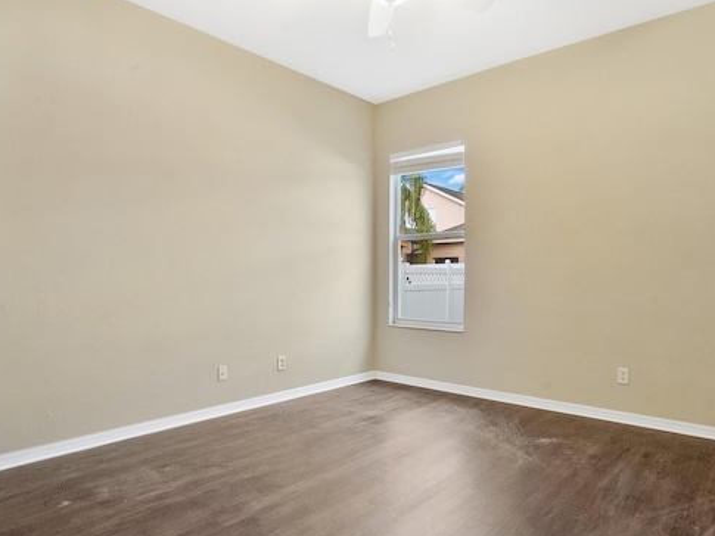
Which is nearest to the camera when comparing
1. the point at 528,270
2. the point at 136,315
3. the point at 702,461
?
the point at 702,461

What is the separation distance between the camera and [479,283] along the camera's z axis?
3.93 m

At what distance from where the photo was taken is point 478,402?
12.2 feet

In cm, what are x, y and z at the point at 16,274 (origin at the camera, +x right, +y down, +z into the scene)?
(-190, 4, 264)

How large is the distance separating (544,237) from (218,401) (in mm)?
2895

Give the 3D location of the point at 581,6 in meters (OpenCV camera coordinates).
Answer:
(1.50, -1.74, 2.92)

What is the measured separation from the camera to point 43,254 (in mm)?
2737

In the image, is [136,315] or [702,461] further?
[136,315]

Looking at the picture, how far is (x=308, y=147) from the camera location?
4155mm

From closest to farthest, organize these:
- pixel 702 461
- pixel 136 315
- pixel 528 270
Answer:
pixel 702 461, pixel 136 315, pixel 528 270

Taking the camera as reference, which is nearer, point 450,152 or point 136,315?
point 136,315

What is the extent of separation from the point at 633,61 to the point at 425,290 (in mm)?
2558

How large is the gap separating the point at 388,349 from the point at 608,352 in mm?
2104

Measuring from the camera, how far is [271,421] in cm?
333

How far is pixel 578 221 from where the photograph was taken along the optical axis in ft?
11.1

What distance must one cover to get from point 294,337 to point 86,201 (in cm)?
188

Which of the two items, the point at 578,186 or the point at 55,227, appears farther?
the point at 578,186

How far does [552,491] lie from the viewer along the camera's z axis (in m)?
2.13

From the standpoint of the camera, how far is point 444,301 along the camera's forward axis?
14.2 feet

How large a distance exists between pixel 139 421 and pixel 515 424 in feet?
8.53

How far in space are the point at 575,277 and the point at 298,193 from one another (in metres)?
2.44

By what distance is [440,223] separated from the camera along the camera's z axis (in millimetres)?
4410

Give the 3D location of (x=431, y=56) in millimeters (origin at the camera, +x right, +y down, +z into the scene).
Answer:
(618, -1746, 3693)
